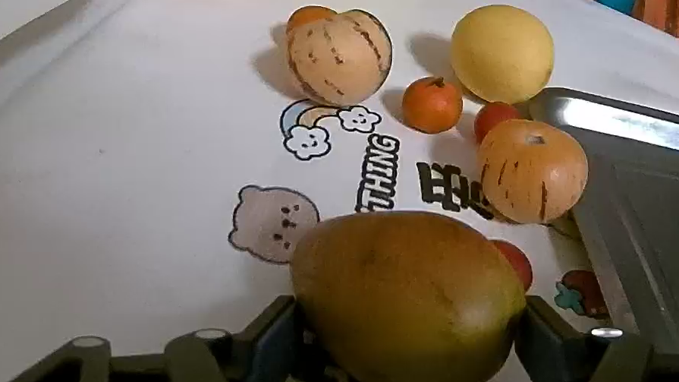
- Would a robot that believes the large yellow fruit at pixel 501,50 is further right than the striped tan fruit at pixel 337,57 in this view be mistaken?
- No
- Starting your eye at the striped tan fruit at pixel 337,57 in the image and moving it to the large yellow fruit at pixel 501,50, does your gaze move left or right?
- Right
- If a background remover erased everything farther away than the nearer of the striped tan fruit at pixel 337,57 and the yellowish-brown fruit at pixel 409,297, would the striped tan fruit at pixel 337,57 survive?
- No
